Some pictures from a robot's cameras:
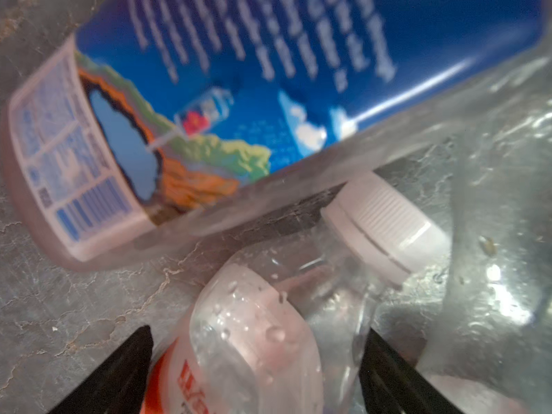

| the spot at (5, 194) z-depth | 5.8 inches. |
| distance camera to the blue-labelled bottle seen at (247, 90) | 1.6 inches. |
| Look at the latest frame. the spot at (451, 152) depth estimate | 3.9 inches. |
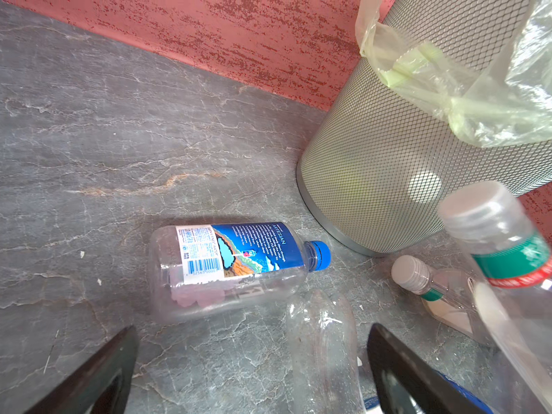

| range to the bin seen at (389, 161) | 10.4 inches. |
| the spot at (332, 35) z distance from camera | 18.5 inches. |
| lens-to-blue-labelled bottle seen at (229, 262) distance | 6.9 inches. |
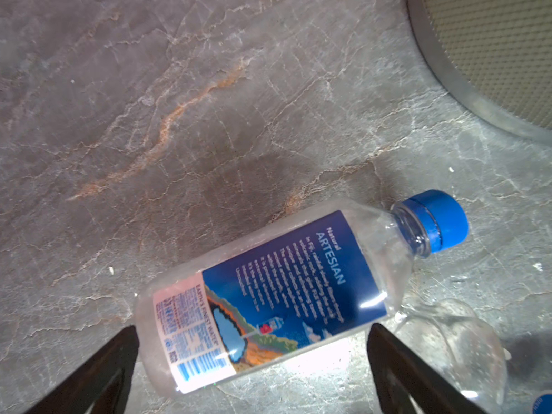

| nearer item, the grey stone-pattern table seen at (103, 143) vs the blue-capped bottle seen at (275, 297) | The blue-capped bottle. |
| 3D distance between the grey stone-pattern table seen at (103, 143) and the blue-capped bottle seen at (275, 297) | 7.0 inches. |
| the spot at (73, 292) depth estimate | 7.1 inches. |
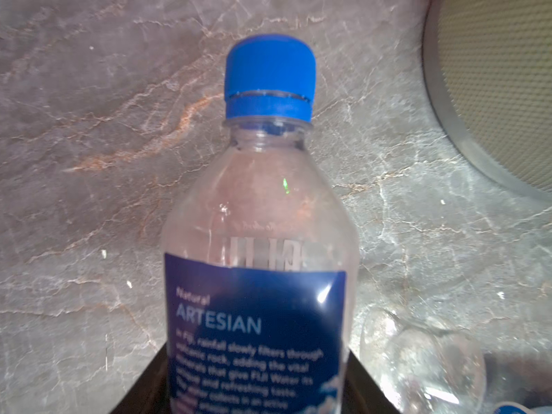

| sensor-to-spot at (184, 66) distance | 6.9 inches. |
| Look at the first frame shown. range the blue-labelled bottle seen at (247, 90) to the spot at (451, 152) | 3.7 inches. |
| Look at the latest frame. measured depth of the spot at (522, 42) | 5.3 inches. |
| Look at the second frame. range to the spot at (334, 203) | 12.8 inches. |
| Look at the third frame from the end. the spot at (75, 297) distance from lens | 6.7 inches. |
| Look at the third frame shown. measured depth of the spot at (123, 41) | 6.9 inches. |
